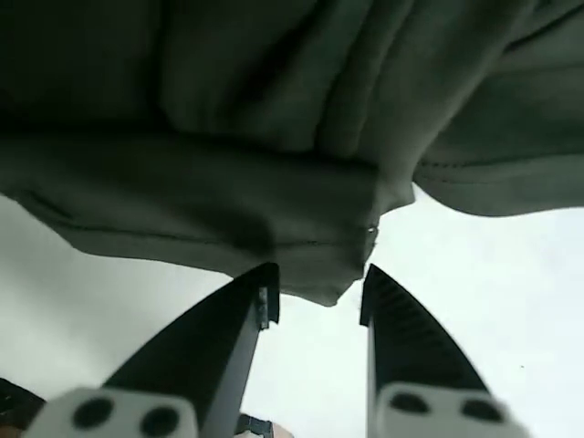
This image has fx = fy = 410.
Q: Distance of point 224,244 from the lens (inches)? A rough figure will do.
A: Its depth is about 6 inches.
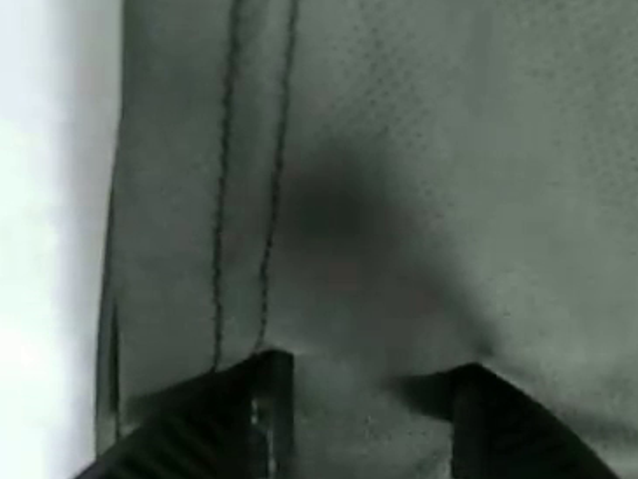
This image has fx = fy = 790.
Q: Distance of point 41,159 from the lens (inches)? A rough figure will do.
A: Its depth is about 4 inches.
